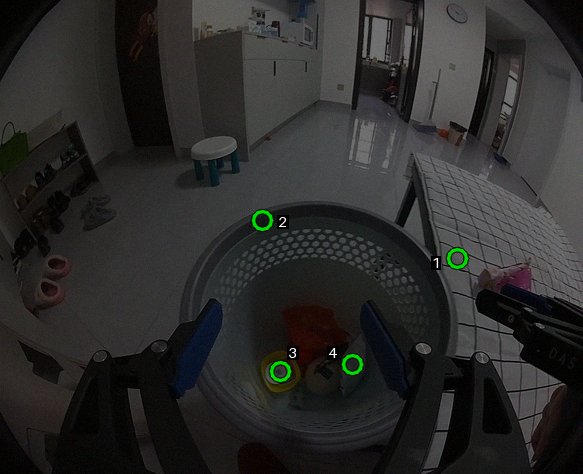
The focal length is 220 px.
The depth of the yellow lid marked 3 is 13.6 in.
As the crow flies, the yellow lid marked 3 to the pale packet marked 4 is 5.0 in.
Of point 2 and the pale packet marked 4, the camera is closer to point 2.
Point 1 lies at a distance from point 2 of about 10.4 in.
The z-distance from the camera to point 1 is 9.5 in.
